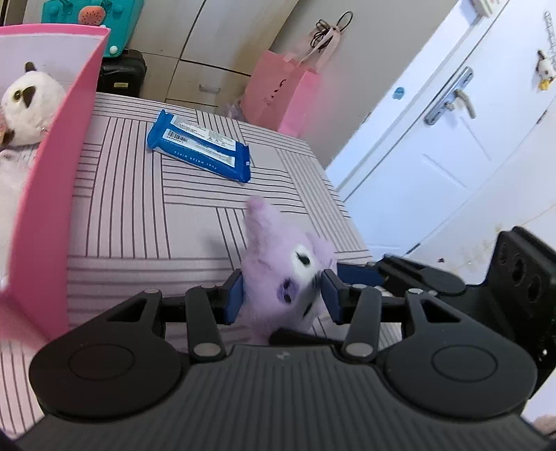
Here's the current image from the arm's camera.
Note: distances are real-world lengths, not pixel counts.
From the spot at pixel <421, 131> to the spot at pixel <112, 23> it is ninety-five centimetres.
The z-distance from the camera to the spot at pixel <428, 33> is forty-one centimetres.
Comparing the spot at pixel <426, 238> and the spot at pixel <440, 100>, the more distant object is the spot at pixel <426, 238>.
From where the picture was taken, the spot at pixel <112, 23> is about forty-six centimetres away.
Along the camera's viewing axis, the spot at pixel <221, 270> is twenty-two centimetres out.
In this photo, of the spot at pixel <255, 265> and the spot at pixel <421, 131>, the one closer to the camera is the spot at pixel <255, 265>.
